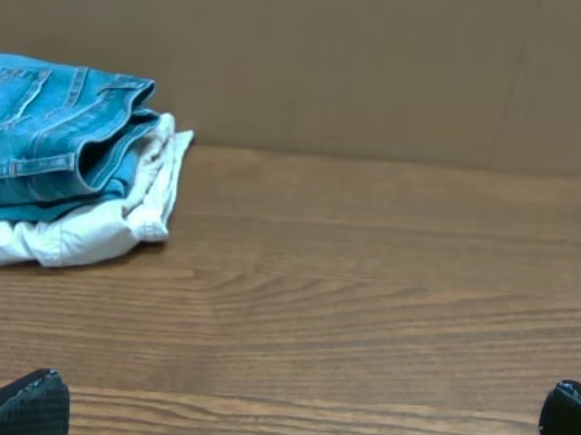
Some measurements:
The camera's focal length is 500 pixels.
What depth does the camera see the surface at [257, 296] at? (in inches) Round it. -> The surface at [257, 296] sits about 15 in away.
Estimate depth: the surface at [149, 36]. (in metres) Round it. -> 0.57 m, roughly.
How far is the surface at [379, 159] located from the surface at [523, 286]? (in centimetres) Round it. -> approx 26 cm
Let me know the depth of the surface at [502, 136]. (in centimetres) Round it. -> Looks like 60 cm.
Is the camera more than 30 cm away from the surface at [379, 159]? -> yes
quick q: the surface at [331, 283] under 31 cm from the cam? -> no
